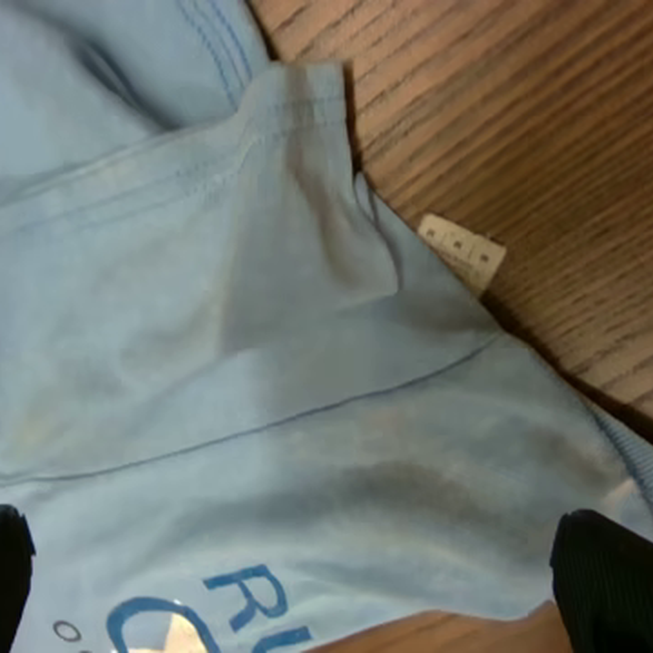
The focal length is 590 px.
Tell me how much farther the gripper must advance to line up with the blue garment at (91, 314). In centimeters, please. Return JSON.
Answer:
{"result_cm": 12.4}
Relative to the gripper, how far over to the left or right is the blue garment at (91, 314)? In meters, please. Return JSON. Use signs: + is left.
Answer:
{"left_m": 0.073}
